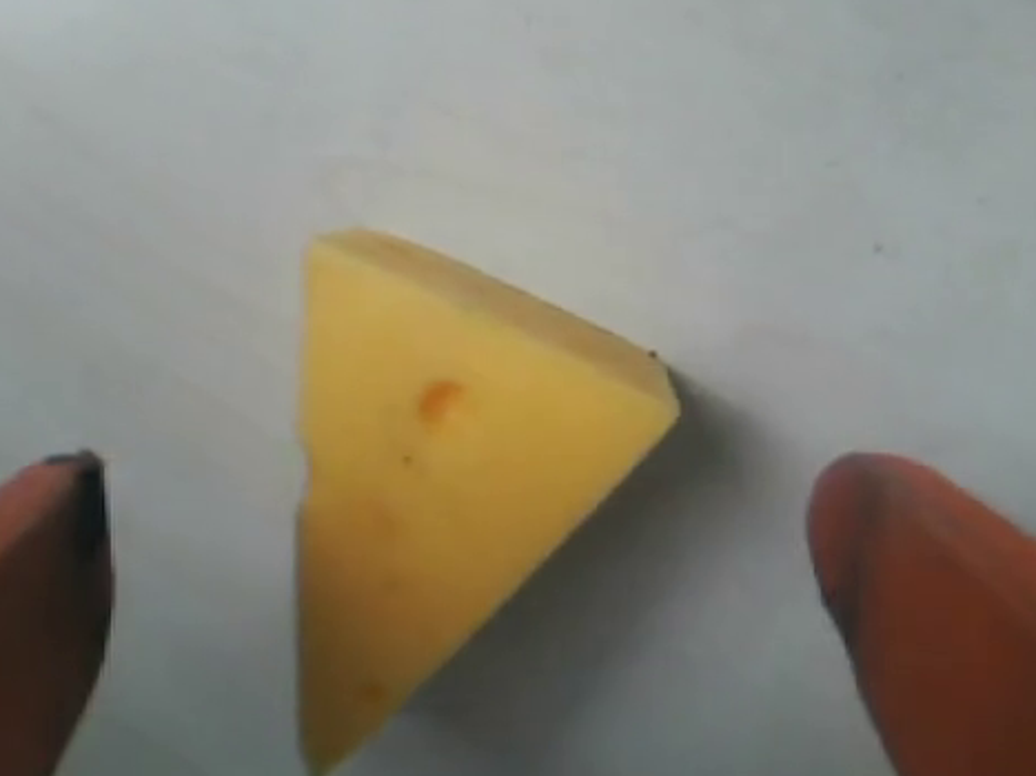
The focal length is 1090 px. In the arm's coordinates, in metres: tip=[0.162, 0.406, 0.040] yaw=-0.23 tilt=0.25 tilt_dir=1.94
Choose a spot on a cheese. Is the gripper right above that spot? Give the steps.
Cheese: at (427, 555)
Spot straight below the gripper: (499, 477)
Error right in the picture ≈ -0.009 m
Error up in the picture ≈ -0.011 m
Picture right, in the arm's axes = (cos(yaw), sin(yaw)) = (cos(-0.23), sin(-0.23)) = (0.974, -0.228)
Picture up, in the arm's axes = (-sin(yaw), cos(yaw)) = (0.228, 0.974)
Move = error right × picture right + error up × picture up = -0.009 × (0.974, -0.228) + (-0.011) × (0.228, 0.974) = (-0.011, -0.009) m
Goal = tip + move = (0.162, 0.406) + (-0.011, -0.009) = (0.151, 0.397) m
Distance to move = √((-0.011)² + (-0.009)²) = 0.014 m
Lined up (within 0.02 m)? 0.014 < 0.02, so yes
